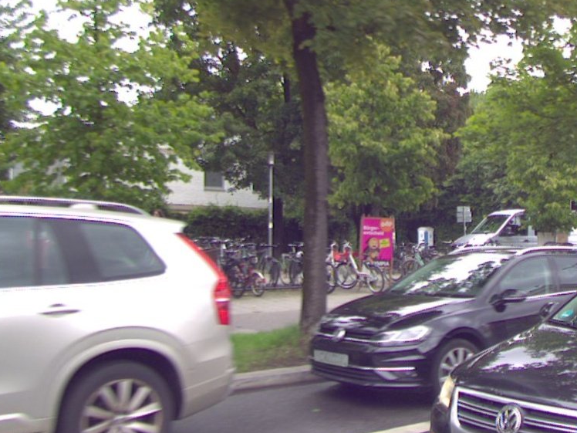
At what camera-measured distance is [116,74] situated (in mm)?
14541

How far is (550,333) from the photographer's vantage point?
15.0ft

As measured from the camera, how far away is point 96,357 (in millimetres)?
5269

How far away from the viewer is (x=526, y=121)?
12560 mm

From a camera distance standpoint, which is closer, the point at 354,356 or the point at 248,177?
the point at 354,356

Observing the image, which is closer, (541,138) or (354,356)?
(354,356)

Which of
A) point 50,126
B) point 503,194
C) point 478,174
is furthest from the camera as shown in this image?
point 478,174

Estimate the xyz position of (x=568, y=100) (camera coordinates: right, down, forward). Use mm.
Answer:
(5229, -2079, 13884)

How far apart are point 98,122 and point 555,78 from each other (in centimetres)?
849

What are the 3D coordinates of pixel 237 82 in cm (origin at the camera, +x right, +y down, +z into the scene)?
(-178, -466, 2822)

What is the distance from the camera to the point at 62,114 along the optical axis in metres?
14.7

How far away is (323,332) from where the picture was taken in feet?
24.4

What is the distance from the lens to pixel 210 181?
157 ft

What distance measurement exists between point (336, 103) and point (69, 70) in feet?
24.2

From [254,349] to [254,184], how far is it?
19.6 meters

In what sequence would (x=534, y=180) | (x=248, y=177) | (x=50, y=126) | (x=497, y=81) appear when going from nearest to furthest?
(x=497, y=81)
(x=50, y=126)
(x=534, y=180)
(x=248, y=177)

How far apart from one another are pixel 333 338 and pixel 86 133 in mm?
8251

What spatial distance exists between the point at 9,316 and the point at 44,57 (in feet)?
33.2

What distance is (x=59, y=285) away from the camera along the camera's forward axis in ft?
16.3

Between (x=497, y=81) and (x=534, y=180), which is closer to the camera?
(x=497, y=81)

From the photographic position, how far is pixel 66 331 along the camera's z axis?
488 cm

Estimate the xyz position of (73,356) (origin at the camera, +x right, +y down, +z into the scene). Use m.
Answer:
(-1.31, 0.83, 4.87)

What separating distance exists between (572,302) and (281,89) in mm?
27323
